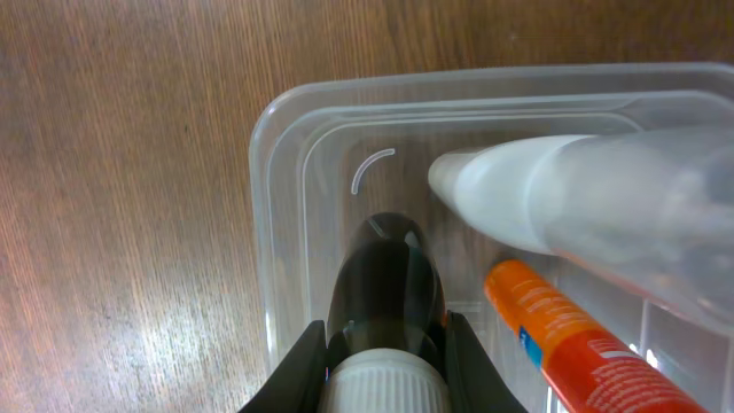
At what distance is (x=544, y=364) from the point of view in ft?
0.42

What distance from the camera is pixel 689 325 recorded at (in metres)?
0.20

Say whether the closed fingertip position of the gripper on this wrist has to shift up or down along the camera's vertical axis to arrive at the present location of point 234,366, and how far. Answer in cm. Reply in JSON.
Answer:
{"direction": "down", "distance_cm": 6.3}

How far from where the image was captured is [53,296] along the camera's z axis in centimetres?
22.6

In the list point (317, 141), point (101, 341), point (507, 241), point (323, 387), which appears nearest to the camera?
point (323, 387)

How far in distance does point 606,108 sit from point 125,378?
0.32m

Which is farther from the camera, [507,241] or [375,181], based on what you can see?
[375,181]

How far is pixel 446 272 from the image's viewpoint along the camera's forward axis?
0.670 ft

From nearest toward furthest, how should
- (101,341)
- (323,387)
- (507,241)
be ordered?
1. (323,387)
2. (507,241)
3. (101,341)

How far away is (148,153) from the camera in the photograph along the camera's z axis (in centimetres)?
20.7

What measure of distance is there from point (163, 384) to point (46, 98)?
182 millimetres

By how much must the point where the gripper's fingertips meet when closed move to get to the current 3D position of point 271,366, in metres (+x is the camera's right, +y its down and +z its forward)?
(-0.055, 0.062, 0.128)

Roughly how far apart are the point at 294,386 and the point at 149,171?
0.618 ft

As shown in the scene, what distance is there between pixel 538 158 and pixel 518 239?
2.1 centimetres

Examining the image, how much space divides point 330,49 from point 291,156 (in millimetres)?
59

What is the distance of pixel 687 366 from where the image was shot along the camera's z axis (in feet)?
0.66

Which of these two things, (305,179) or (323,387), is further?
(305,179)

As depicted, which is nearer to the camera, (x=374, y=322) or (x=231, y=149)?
(x=374, y=322)

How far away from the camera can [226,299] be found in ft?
0.71

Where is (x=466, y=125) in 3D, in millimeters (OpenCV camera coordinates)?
(53, -41, 191)

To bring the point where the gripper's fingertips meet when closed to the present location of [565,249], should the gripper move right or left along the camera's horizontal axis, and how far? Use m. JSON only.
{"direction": "right", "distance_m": 0.046}

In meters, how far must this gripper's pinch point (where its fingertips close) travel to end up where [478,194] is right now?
0.05

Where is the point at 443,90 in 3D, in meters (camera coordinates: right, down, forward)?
(0.040, -0.058, 0.189)

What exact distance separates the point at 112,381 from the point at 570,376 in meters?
0.26

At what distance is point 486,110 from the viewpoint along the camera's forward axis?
18.9 centimetres

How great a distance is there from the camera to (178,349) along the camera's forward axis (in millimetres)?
226

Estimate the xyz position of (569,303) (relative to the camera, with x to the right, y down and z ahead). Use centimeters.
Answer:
(8.0, 3.8, 14.4)
